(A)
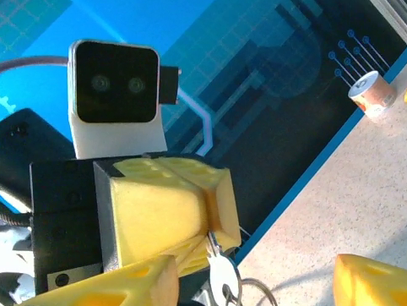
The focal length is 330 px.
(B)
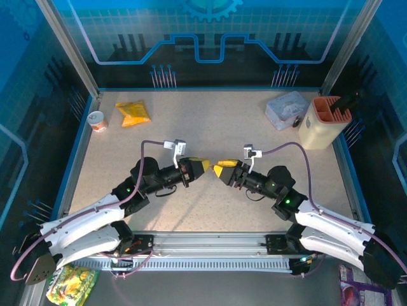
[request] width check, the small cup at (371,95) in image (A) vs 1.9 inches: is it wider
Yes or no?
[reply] Yes.
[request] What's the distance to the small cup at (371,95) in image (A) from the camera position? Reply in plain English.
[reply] From the lens, the small cup at (371,95) in image (A) is about 26.2 inches away.
